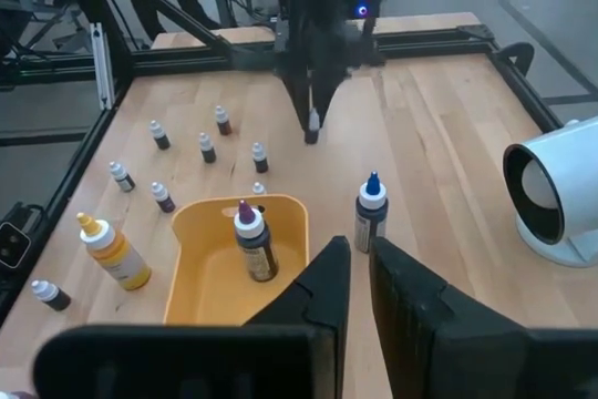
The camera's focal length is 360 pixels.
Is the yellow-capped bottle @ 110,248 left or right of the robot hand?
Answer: left
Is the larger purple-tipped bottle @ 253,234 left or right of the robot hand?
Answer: left
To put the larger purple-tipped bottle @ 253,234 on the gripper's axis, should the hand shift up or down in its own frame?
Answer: down
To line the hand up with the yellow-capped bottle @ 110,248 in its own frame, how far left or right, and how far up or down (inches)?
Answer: left: 8.8 inches, down: 4.6 inches
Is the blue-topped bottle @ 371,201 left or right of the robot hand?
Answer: right
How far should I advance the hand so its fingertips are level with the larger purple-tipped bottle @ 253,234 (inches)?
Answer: 8.6 inches
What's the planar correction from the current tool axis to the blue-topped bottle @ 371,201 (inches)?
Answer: right: 1.4 inches, down: 3.0 inches
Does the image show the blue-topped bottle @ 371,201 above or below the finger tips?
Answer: above
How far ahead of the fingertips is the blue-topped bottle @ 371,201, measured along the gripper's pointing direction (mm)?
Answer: 246 millimeters
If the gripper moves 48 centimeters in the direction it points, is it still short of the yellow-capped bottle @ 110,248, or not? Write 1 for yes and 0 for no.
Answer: 0
